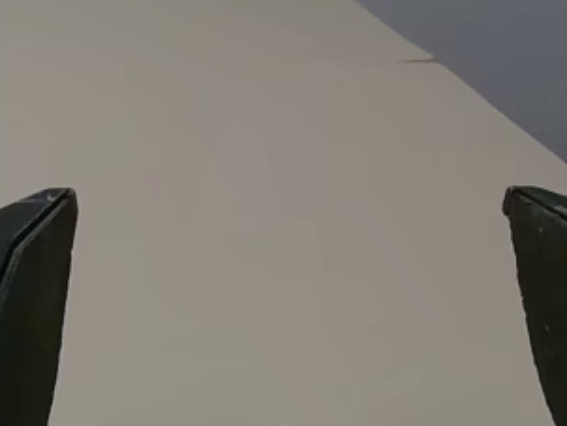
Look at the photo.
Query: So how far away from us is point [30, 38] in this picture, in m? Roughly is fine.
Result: 0.41 meters.
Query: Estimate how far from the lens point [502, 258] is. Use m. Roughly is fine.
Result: 0.27 meters.
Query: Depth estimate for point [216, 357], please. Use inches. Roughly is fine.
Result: 8 inches.
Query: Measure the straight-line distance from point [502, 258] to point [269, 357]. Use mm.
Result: 103 millimeters.
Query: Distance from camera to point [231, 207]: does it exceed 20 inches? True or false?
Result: False.
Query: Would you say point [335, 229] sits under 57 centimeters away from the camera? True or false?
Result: True.
